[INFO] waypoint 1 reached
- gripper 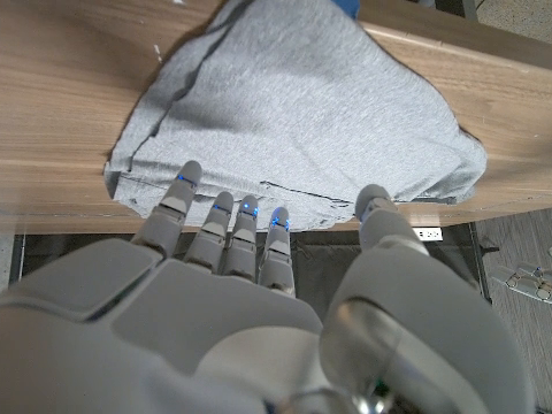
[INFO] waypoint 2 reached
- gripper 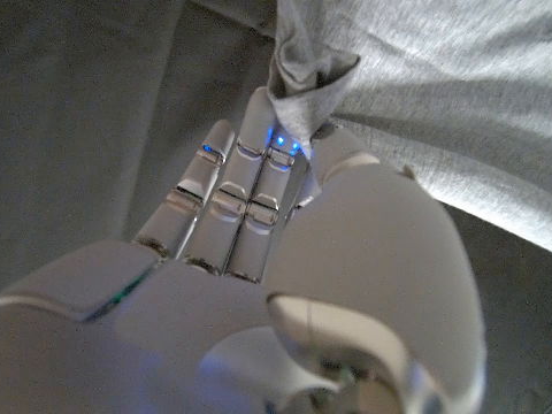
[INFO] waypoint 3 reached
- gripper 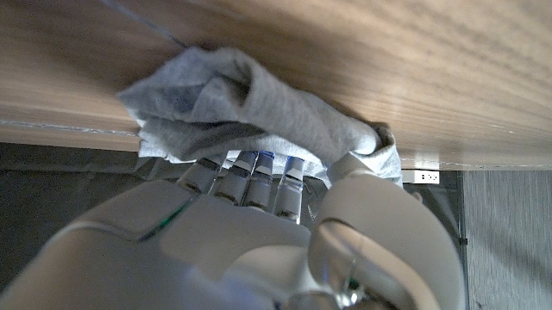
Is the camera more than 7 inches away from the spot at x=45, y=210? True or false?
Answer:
True
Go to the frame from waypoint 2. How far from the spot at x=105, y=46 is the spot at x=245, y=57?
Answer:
Around 6.4 inches
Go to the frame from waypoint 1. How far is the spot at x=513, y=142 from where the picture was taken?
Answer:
Around 11.7 inches
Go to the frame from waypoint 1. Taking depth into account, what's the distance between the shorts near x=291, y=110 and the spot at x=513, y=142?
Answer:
Around 10.6 inches
